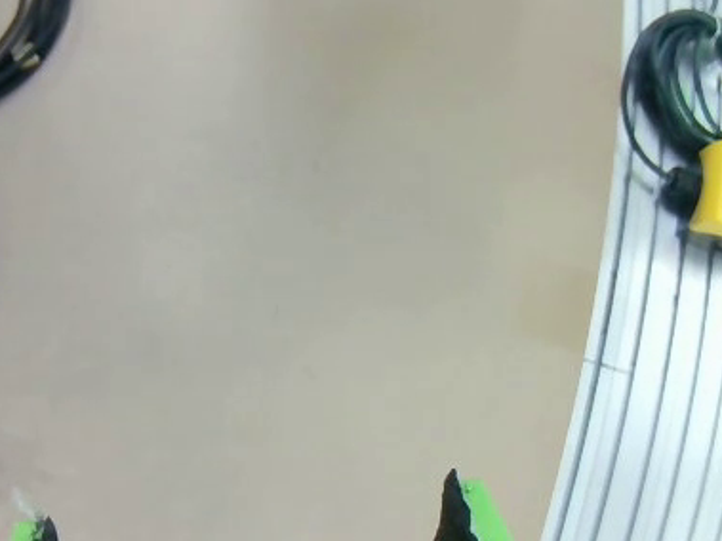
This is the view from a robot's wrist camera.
the surface at (202, 261) depth: 328 mm.
depth of the surface at (665, 216): 537 mm.
deeper of the surface at (549, 242) and the surface at (82, 458): The surface at (549, 242).
the surface at (599, 160) distance to camera: 372 mm.
the surface at (332, 67) distance from lens: 359 mm.
the surface at (71, 433) depth from viewpoint: 302 mm.
